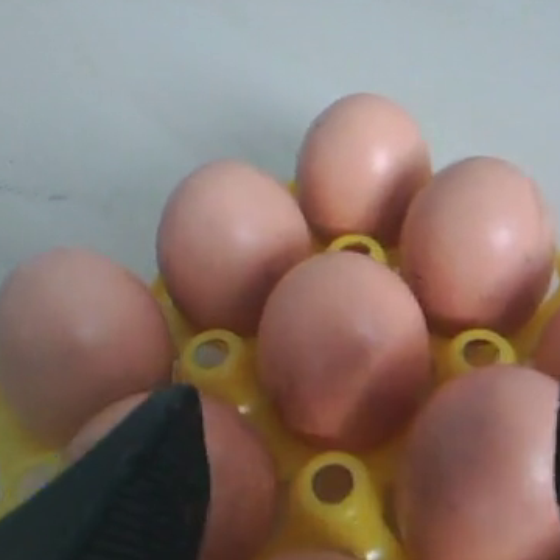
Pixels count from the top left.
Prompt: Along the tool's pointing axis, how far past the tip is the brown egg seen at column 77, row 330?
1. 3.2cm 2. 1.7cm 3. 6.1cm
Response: 3

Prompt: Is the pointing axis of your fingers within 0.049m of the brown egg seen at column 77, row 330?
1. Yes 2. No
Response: 2

